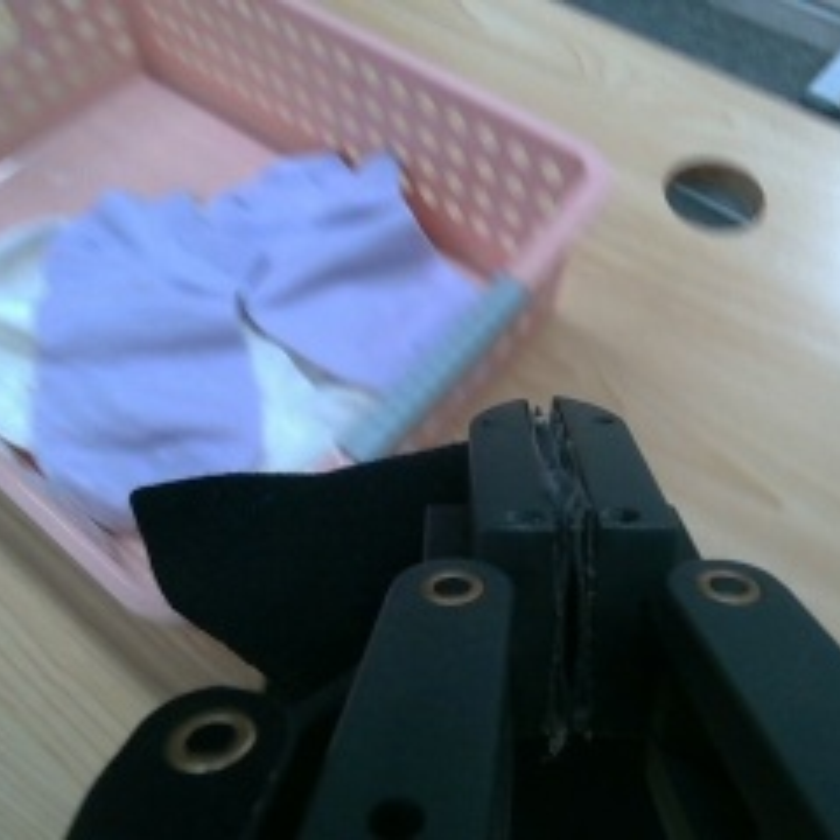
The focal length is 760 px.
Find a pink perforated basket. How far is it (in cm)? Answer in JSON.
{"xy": [148, 96], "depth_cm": 40.2}
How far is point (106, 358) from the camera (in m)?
0.30
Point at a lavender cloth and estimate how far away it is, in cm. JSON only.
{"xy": [302, 253], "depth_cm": 32.8}
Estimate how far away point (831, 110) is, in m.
1.27
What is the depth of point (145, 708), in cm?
25.9
